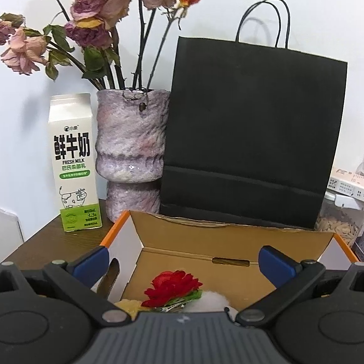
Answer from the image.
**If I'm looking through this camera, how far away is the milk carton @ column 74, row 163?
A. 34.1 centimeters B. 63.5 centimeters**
A

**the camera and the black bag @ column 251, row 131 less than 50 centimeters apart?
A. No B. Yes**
B

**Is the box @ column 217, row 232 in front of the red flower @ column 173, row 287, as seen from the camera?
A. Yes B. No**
B

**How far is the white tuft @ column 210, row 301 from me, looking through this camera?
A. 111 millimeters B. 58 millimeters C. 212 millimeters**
C

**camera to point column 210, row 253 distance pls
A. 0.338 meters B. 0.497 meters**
A

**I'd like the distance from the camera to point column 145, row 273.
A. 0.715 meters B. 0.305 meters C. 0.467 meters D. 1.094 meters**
B

